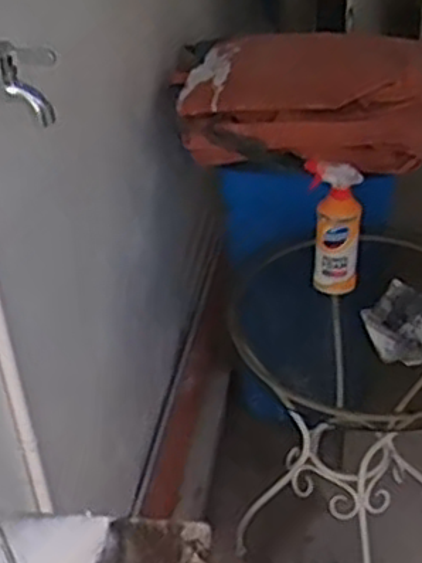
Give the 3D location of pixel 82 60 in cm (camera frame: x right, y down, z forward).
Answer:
(-20.2, -34.8, 133.1)

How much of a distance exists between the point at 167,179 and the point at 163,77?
0.205 meters

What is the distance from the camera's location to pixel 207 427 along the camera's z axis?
1.881m

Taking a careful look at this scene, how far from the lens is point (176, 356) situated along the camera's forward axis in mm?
1809

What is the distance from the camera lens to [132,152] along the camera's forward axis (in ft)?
5.021

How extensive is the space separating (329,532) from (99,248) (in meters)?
0.763

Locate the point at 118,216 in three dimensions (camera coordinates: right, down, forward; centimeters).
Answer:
(-17.2, -12.1, 156.8)

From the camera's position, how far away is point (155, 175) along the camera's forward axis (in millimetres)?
1634

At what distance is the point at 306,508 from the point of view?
5.777 ft

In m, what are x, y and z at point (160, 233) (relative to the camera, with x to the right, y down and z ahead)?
(-0.101, -0.096, 1.691)

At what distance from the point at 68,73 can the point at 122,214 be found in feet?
1.076

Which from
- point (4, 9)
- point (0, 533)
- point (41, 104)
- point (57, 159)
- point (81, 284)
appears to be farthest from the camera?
point (81, 284)

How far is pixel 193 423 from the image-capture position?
1.878 meters

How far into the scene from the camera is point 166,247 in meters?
1.714

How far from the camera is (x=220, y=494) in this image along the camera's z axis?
6.137ft

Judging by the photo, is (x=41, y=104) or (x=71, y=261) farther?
(x=71, y=261)

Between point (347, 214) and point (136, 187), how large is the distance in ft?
1.341

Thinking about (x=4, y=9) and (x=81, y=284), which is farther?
(x=81, y=284)

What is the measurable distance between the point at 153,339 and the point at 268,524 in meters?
0.451

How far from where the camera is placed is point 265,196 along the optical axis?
1.589 m

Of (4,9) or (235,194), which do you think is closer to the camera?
(4,9)

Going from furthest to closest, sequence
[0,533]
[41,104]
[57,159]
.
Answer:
[57,159] → [41,104] → [0,533]

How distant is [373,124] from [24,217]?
24.52 inches
